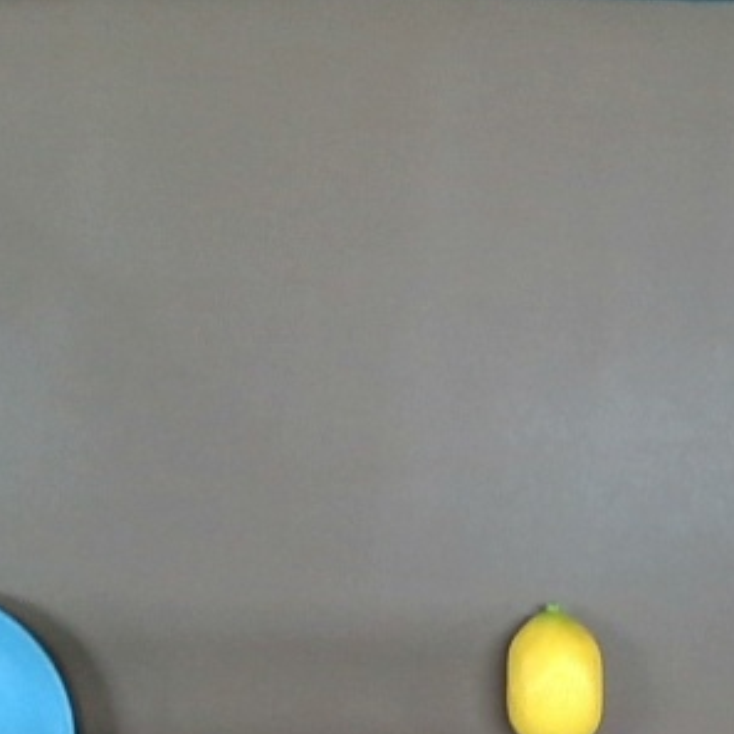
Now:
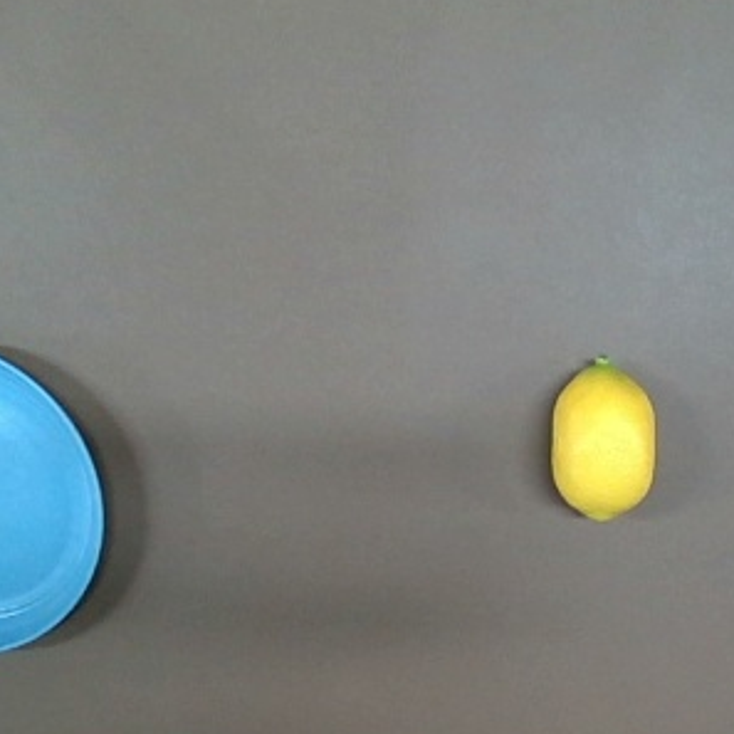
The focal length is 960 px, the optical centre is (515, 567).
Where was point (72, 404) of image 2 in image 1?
[53, 644]
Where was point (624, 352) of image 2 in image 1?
[572, 598]
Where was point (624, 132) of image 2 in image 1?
[567, 408]
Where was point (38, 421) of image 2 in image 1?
[19, 662]
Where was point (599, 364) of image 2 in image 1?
[549, 610]
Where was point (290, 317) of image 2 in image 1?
[265, 567]
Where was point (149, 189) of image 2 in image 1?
[141, 454]
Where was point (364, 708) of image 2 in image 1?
out of view
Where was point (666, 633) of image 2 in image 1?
out of view
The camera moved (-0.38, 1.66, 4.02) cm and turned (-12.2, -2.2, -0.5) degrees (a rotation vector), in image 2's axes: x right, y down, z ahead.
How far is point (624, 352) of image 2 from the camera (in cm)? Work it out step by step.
In image 1: (572, 598)
Lens distortion: small
Corrected for the turn = (572, 598) rotated by (12.2, 2.2, 0.5) degrees = (611, 392)
Disparity in y = 392 - 352 = 40 px
Pixels from centre = 392 - 567 = -175 px
Depth = (focal length × move down - pixels from centre × move ahead) / disparity = (960 × 1.66 - (-175) × 4.02) / 40 = (1593.6 - (-703.5)) / 40 = 2297.1 / 40 = 57.4 cm
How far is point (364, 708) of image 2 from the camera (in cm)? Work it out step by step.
In image 1: out of view, so can't triangulate
Depth by eye ≈ 63.3 cm
